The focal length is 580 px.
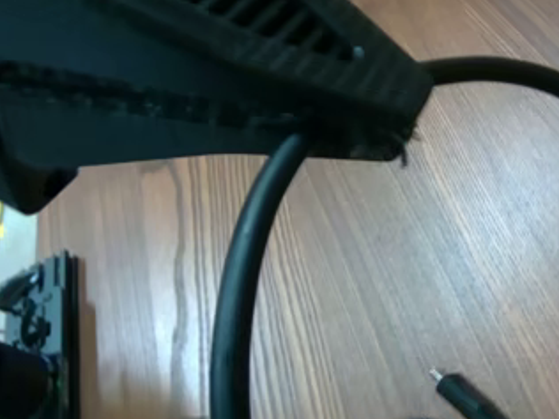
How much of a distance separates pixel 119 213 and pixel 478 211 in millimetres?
368

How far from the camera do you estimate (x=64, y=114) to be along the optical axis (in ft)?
0.365

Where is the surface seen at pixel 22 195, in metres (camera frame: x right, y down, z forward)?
(-0.060, -0.003, 0.139)

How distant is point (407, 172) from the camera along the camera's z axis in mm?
476

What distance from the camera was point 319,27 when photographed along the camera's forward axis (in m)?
0.109

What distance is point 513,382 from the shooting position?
1.168 ft

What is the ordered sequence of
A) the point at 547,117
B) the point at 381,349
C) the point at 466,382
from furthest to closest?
the point at 547,117 → the point at 381,349 → the point at 466,382

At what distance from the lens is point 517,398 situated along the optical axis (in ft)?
1.149

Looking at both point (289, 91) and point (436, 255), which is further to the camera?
point (436, 255)

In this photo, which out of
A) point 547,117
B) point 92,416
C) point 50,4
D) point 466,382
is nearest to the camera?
point 50,4

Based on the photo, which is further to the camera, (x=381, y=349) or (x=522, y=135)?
(x=522, y=135)

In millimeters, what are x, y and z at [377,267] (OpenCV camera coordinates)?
(77, 46, 443)

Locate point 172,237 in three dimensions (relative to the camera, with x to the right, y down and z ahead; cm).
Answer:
(-10.1, 2.8, 55.7)

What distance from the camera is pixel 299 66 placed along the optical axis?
100mm

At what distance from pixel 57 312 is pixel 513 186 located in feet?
1.356

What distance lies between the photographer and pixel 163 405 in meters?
0.465

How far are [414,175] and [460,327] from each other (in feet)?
0.455

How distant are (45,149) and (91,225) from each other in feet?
1.715

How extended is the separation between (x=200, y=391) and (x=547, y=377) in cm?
25.9

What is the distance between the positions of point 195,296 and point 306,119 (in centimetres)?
42.2

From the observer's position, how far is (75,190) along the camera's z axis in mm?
665

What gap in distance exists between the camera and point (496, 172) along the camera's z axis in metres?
0.439
